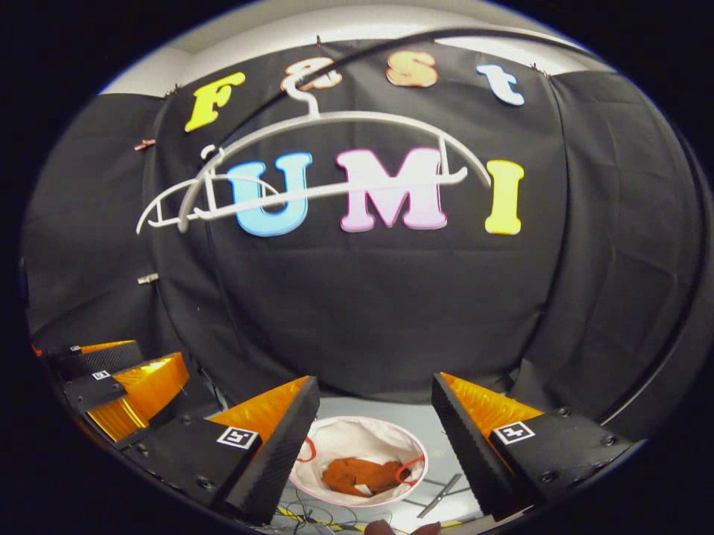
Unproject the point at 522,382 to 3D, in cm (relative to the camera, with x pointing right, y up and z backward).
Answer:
(88.8, -70.8, -91.3)

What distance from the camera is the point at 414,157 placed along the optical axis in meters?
0.679

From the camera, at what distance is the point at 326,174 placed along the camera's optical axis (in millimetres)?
706

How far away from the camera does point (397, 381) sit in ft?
3.294

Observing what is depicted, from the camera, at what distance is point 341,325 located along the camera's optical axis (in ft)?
2.863

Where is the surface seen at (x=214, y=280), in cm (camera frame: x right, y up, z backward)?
(-58.8, -5.6, -85.4)

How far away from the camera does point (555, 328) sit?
0.762 meters

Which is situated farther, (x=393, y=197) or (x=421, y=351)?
(x=421, y=351)

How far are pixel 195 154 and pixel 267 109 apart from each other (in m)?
0.330

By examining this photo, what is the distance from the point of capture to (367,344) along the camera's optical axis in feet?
2.973

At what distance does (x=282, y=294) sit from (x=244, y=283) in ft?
0.530

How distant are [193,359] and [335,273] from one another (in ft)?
2.884

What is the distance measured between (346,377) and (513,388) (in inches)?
37.28

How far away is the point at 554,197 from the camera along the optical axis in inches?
26.24

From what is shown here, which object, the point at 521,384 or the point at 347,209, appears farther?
the point at 521,384

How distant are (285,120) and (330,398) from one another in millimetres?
1533

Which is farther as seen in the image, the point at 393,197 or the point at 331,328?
the point at 331,328

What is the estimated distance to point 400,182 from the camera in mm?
699

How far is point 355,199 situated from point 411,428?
1279 mm

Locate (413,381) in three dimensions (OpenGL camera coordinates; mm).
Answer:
(268, -626, -1003)

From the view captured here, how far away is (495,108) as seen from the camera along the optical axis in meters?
0.595
